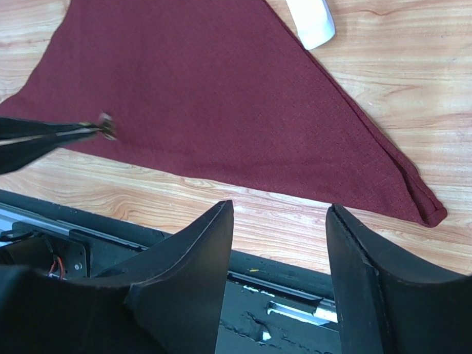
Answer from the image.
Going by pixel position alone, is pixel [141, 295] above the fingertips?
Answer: No.
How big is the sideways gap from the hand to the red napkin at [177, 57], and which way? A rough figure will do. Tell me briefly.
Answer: Best guess: 12 cm to the left.
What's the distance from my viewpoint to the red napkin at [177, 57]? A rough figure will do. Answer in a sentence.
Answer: Its depth is about 38 cm.
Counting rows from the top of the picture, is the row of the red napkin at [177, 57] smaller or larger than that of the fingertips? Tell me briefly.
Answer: The row number is smaller for the red napkin at [177, 57].
